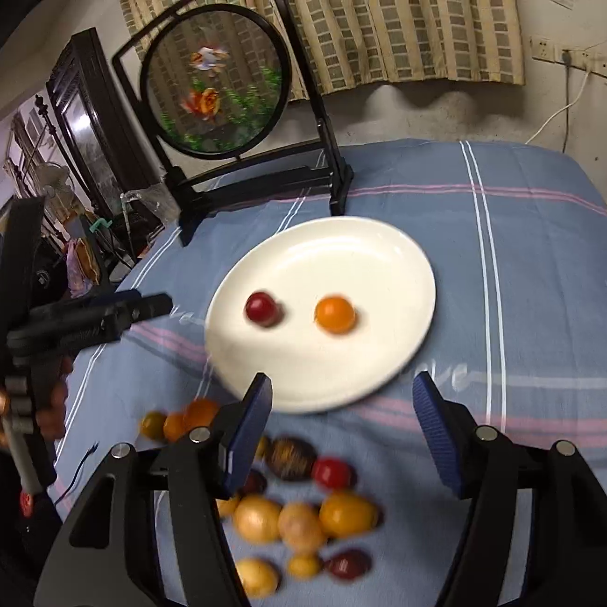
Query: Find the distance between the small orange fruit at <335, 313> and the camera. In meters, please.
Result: 0.268 m
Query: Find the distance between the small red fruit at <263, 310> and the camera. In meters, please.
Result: 0.294 m
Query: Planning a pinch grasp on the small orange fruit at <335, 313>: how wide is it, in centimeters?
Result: 3.9 cm
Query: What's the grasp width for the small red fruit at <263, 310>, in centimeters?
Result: 4.1 cm
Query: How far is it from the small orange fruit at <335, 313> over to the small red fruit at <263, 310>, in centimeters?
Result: 8.2 cm
